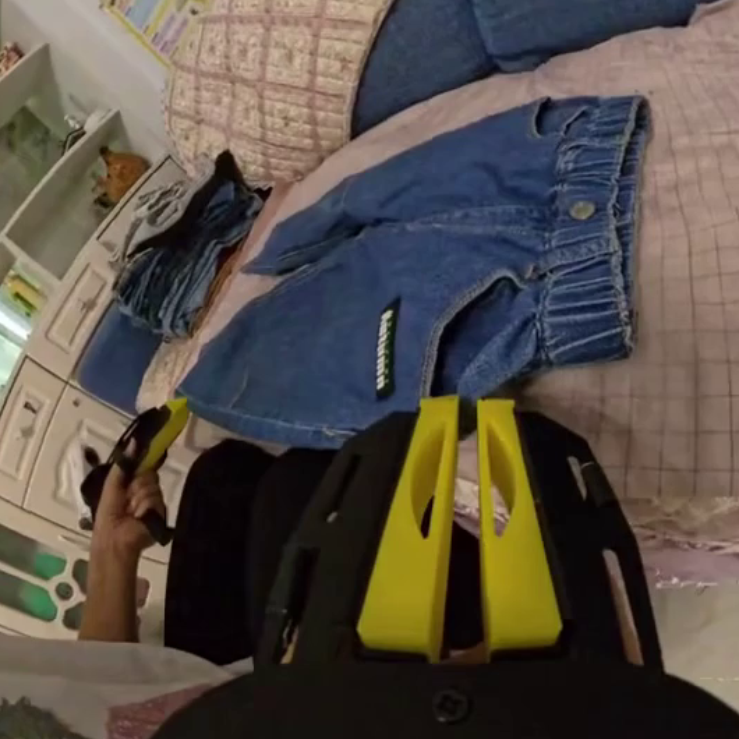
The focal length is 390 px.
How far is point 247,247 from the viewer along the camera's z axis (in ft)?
4.944

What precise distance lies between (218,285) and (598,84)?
1437 mm

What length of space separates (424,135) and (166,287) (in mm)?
1135

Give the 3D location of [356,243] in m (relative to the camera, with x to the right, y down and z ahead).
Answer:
(-0.030, -0.220, 0.685)

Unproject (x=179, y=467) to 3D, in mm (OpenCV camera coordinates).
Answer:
(-1317, 616, 2524)

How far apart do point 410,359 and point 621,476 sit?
0.756 ft

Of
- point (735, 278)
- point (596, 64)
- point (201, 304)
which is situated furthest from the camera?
point (201, 304)

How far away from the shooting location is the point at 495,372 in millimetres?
312

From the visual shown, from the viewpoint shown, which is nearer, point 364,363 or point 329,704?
point 329,704

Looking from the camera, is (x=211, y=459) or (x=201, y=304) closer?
(x=211, y=459)

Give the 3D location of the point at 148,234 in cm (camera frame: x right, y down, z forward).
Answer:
(-87.6, -51.5, 140.5)

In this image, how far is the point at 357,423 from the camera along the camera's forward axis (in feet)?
1.438

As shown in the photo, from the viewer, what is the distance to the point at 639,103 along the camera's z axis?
1.276 ft

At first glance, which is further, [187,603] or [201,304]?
[201,304]

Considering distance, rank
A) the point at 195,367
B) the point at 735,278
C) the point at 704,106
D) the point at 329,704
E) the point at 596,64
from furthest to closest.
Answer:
the point at 195,367, the point at 596,64, the point at 704,106, the point at 735,278, the point at 329,704

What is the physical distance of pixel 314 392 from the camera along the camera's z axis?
55.5cm

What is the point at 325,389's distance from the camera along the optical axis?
53.6cm

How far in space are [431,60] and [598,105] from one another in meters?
0.742

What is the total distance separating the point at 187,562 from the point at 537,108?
100.2 centimetres

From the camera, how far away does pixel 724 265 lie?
249mm

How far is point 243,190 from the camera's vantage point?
1.584 metres

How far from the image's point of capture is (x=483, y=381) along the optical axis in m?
0.317

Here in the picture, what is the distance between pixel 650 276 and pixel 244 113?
5.359 feet
